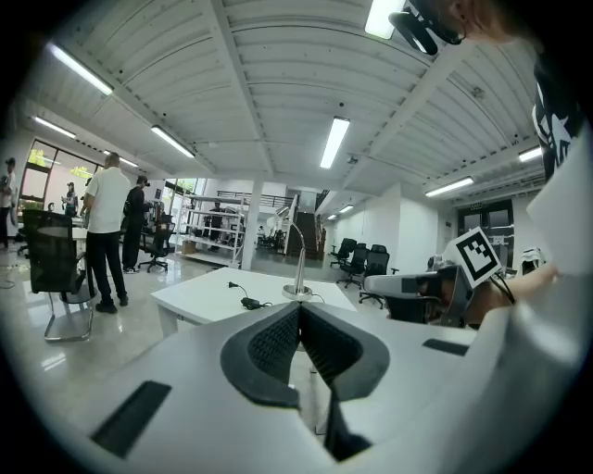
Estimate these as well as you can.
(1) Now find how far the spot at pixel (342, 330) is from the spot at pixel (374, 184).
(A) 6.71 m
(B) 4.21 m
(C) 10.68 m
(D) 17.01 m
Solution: (B)
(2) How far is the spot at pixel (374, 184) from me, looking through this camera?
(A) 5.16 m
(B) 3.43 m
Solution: (B)
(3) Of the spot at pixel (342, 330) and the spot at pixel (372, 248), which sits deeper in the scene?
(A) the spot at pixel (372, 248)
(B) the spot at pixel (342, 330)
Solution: (A)
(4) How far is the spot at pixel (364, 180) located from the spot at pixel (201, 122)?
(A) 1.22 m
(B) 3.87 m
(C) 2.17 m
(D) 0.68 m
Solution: (B)
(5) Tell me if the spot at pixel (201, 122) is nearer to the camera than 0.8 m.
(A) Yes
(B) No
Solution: (B)
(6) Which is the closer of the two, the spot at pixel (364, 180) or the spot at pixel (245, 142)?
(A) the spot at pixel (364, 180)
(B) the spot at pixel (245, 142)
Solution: (B)
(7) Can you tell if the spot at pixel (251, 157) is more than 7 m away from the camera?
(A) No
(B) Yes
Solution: (A)
